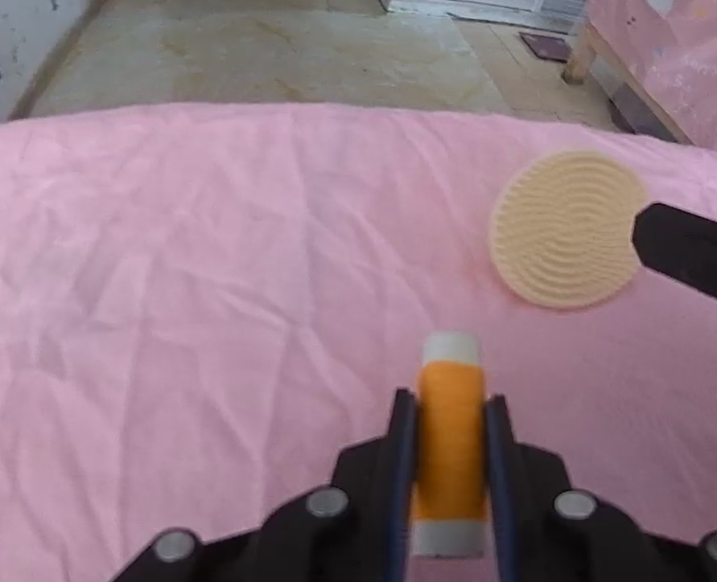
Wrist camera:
Q: Work out whether pixel <313, 45> or pixel <567, 5> is the more distant one. Answer in a sentence.
A: Of pixel <313, 45> and pixel <567, 5>, the more distant from the viewpoint is pixel <567, 5>.
Q: I need to know which of pixel <457, 533> and pixel <89, 334> is farther from the camera. Tell me briefly.
A: For pixel <457, 533> versus pixel <89, 334>, the deeper object is pixel <89, 334>.
Q: dist pixel <567, 5> to pixel <138, 13>? Answer in a sentence.
A: A straight line from pixel <567, 5> to pixel <138, 13> would be 7.0 feet long.
Q: Estimate depth: pixel <61, 67>. Answer in a sentence.
A: From the look of it, pixel <61, 67> is 5.4 feet from the camera.
Q: Identify whichever of pixel <526, 488> and pixel <138, 13> lies farther from the camera. Answer in a sentence.
A: In terms of distance to the camera, between pixel <526, 488> and pixel <138, 13> the larger belongs to pixel <138, 13>.
